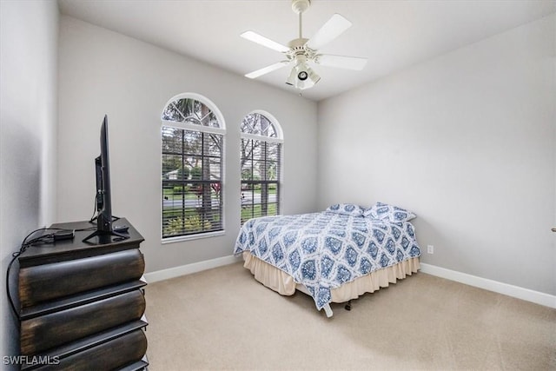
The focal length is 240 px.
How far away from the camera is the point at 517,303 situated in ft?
8.32

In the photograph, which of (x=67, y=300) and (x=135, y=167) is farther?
(x=135, y=167)

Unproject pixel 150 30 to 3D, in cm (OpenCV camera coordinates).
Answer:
(-144, -175, 275)

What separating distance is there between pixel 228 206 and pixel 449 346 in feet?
9.61

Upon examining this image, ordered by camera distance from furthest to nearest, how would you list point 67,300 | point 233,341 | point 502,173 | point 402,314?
point 502,173, point 402,314, point 233,341, point 67,300

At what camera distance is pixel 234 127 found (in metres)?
3.77

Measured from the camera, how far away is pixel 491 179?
2875mm

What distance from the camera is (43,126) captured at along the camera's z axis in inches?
70.1

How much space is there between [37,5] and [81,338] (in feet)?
6.53

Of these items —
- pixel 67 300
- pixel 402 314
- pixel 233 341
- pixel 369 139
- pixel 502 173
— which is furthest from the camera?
pixel 369 139

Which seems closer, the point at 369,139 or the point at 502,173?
the point at 502,173

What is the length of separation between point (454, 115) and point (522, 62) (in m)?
0.76

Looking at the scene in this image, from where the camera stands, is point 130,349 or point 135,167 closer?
point 130,349

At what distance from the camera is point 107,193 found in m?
1.38

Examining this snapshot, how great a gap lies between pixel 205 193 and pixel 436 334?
3.04m

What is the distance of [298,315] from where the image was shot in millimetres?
2320

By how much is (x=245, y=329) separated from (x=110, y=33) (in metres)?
3.43

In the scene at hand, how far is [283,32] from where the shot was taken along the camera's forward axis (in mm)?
2723

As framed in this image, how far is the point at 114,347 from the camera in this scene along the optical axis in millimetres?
1178

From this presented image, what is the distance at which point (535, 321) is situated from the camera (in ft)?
7.25

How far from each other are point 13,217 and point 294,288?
7.35 feet

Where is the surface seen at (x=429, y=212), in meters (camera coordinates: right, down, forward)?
(2.10, 0.37, 3.38)

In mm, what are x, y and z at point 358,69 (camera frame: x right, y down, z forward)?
(773, -1119, 2344)
